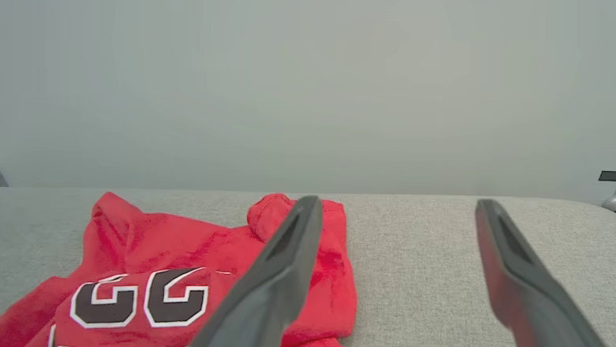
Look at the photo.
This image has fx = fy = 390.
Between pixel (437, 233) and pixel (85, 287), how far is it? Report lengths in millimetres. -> 291 millimetres
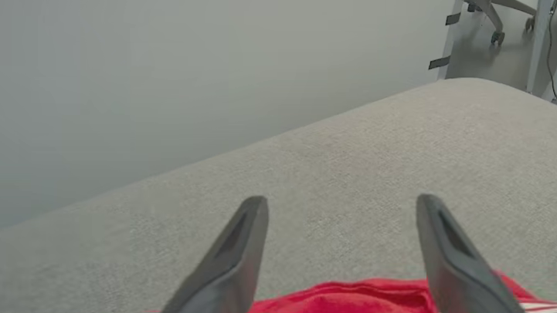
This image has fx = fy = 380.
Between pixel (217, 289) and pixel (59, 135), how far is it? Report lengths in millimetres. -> 528 millimetres
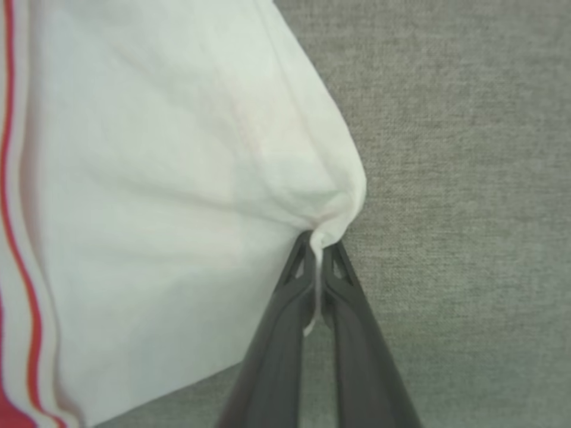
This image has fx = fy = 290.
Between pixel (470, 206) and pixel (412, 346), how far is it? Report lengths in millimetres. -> 53 millimetres
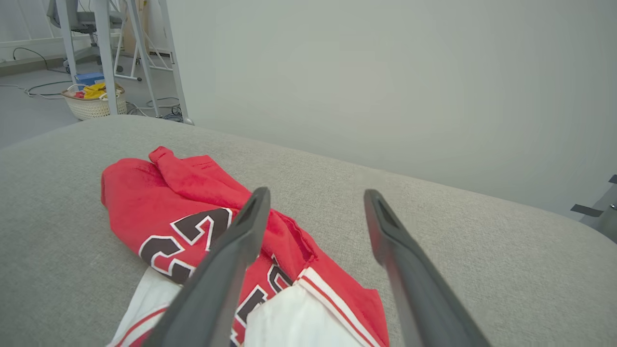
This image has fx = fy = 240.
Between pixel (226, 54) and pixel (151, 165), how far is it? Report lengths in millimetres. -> 478 millimetres
